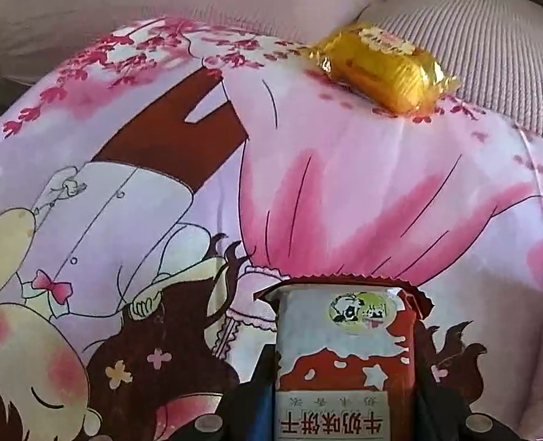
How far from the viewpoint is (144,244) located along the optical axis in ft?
0.588

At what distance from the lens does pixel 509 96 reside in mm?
288

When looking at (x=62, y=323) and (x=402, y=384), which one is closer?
(x=402, y=384)

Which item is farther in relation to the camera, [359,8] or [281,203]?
[359,8]

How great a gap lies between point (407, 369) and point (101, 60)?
12.96 inches

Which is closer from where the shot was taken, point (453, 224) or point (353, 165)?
point (453, 224)

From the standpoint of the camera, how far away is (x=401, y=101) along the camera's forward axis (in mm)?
237

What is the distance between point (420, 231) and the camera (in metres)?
0.192

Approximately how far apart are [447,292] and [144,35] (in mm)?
342

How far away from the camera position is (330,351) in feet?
0.308

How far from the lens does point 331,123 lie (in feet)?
0.777

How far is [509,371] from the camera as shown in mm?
144

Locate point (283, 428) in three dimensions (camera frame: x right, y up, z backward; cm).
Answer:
(0.1, -5.5, -8.6)

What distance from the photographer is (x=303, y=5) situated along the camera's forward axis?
1.337 feet

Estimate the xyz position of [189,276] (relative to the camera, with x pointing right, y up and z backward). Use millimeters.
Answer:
(-40, -26, -173)

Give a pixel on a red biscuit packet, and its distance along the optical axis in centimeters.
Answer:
(344, 407), 8.6 centimeters

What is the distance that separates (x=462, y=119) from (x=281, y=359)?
23.9 cm

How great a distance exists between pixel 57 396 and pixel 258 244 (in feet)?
0.422

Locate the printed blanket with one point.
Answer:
[370,185]
